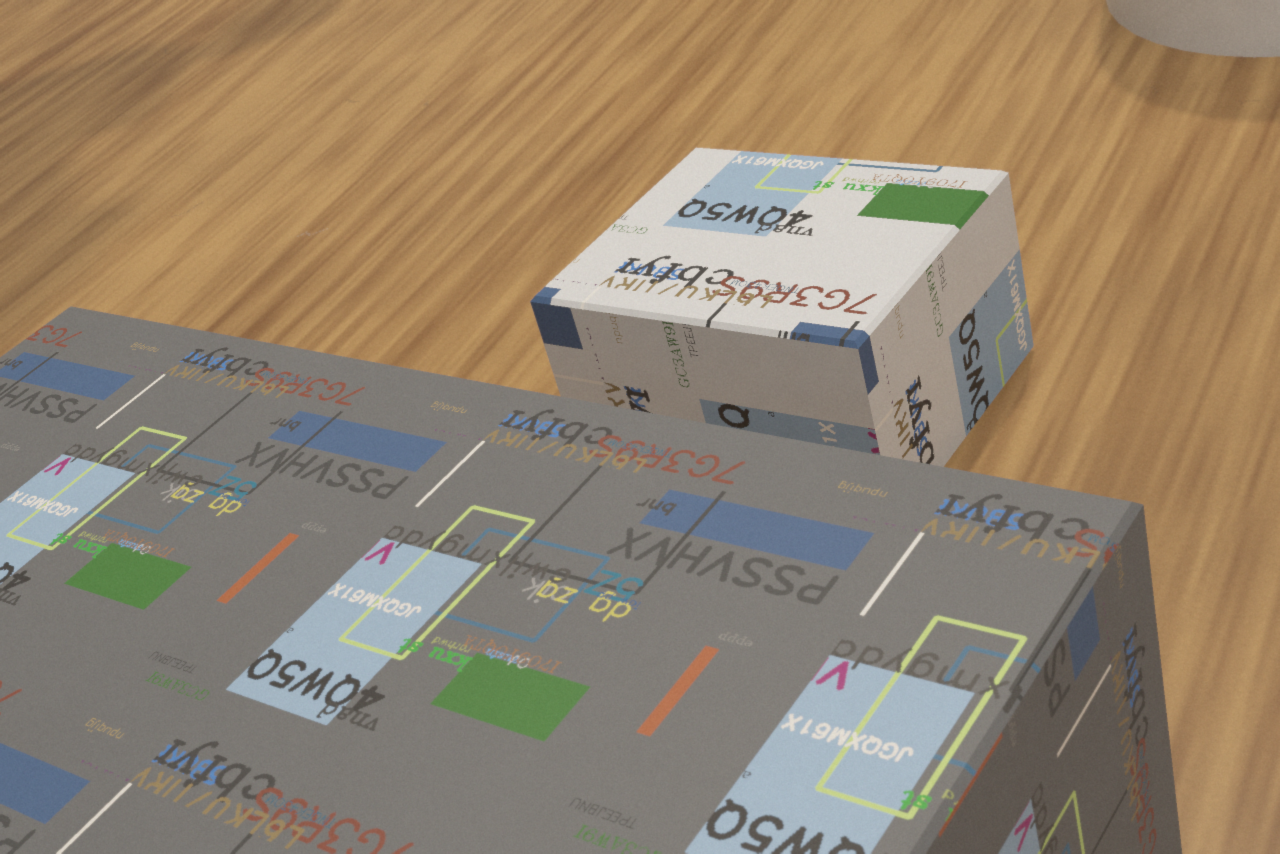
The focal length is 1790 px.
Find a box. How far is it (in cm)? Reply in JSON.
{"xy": [800, 301], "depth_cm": 27.4}
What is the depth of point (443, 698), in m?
0.18
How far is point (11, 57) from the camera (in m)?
0.59
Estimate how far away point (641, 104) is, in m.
0.44
